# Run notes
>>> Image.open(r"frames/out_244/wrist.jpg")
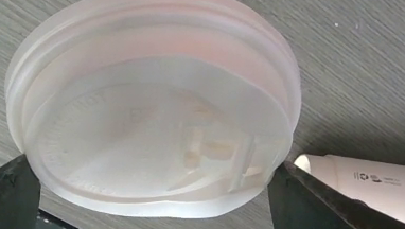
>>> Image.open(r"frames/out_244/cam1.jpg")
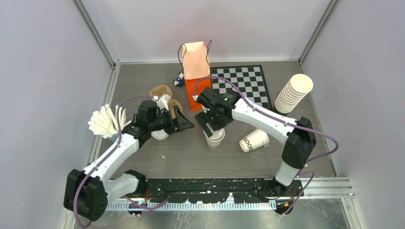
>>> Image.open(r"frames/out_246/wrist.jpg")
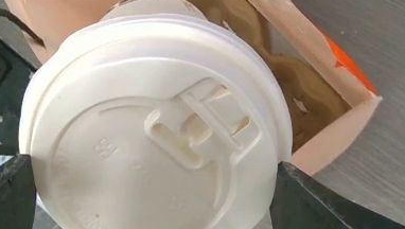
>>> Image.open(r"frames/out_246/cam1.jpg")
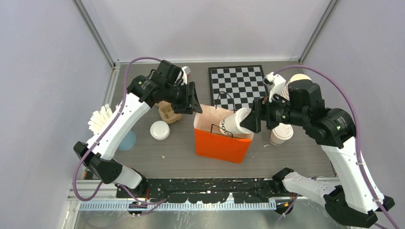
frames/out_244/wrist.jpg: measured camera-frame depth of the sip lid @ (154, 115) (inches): 4.9
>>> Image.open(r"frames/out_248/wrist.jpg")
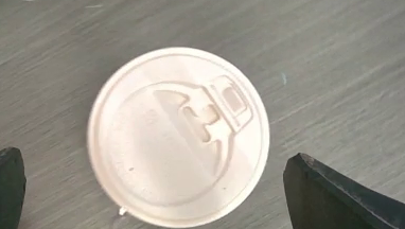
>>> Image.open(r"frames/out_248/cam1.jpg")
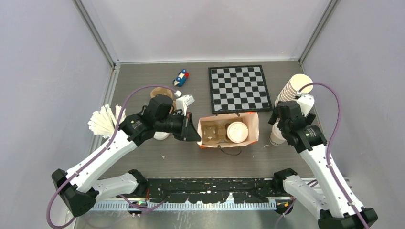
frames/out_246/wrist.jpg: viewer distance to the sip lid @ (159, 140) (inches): 5.3
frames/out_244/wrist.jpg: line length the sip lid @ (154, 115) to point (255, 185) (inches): 1.7
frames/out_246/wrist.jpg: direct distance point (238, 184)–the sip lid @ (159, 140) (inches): 1.1
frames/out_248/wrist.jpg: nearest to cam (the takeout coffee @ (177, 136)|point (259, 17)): takeout coffee @ (177, 136)
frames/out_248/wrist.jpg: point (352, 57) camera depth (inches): 13.7
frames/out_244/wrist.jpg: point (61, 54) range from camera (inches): 4.6
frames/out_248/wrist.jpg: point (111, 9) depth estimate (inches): 13.2
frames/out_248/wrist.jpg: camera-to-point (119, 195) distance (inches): 8.6
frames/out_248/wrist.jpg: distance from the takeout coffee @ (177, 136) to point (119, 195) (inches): 1.6
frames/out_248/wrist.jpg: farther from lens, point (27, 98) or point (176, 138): point (27, 98)
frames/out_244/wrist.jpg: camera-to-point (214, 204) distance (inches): 6.1
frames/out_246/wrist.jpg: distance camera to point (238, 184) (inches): 5.6
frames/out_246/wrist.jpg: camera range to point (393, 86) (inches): 17.5
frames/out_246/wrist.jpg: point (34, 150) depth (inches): 5.3
